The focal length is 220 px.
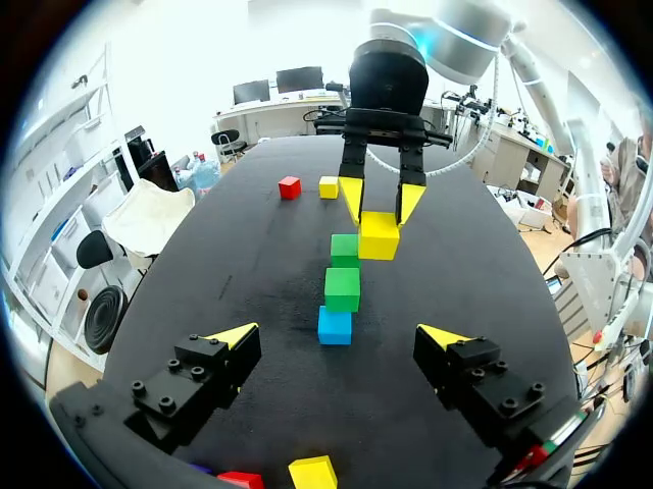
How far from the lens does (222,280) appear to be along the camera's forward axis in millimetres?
262

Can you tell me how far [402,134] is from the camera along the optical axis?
17.5 centimetres

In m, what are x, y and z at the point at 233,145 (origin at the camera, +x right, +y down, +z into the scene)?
(-1.102, -1.110, 1.911)

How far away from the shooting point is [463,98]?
1417 millimetres

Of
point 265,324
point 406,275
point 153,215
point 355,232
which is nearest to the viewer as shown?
point 265,324

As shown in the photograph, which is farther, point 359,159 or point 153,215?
point 153,215

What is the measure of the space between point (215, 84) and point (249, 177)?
300.3 cm

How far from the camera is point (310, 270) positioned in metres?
0.274

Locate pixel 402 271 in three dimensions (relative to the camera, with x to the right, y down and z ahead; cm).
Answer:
(8.5, 2.9, 26.8)

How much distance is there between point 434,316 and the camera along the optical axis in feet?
0.722

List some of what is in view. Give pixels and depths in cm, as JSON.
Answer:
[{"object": "blue cube", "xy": [334, 327], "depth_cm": 18.7}]

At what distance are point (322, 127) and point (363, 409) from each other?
273 millimetres

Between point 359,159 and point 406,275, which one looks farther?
point 406,275

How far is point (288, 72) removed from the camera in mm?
2121

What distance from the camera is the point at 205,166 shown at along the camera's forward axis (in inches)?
63.85

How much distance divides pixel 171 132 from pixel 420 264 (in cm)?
268.4

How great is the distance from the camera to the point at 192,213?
38.3cm

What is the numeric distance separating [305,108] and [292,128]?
0.383m
